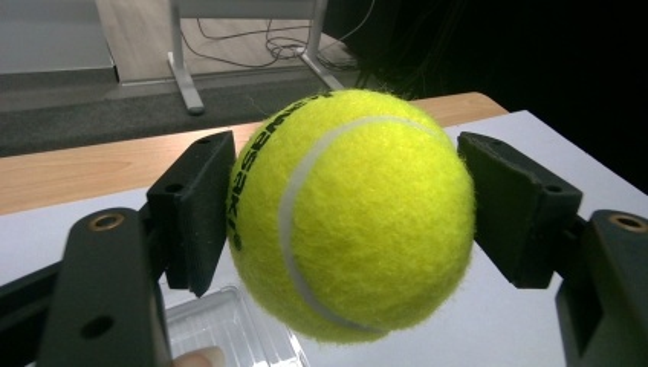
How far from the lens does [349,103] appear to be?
0.069 m

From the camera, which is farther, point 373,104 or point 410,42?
point 410,42

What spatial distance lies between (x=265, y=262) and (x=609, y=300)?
0.205 ft

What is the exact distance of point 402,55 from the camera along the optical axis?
182.8 cm

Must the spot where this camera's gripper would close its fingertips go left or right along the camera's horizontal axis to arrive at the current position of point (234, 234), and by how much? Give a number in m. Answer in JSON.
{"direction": "left", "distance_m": 0.024}

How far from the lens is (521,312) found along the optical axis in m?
0.306

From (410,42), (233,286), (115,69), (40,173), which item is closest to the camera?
(233,286)

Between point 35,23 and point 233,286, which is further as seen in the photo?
point 35,23

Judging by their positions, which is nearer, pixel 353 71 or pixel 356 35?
pixel 356 35

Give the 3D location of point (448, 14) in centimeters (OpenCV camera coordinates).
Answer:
(52.2, -71.1, 138.4)

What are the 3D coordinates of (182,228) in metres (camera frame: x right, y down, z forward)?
(-0.032, 0.010, 0.074)

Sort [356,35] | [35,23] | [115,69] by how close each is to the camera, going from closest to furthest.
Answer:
[35,23], [115,69], [356,35]

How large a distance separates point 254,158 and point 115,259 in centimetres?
3.2

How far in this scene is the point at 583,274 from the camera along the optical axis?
70 mm

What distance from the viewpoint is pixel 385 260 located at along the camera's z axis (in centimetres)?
6.1

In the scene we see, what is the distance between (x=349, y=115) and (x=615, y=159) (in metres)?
1.343

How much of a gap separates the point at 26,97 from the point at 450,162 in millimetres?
1809

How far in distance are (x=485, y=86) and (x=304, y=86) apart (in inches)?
37.37

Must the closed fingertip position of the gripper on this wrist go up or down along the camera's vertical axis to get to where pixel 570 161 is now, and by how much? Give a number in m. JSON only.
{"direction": "up", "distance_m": 0.031}

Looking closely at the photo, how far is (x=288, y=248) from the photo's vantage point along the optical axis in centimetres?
6.2

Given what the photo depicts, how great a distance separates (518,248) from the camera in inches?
3.15

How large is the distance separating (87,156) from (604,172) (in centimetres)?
72.1

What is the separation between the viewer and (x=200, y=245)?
0.258 feet

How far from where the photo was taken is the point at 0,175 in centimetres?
31.5

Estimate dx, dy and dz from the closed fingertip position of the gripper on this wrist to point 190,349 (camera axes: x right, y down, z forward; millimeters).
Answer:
(-96, 117, 117)

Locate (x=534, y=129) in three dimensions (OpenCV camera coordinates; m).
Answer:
(0.365, -0.095, 0.572)

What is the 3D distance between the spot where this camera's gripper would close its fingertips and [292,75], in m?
1.982
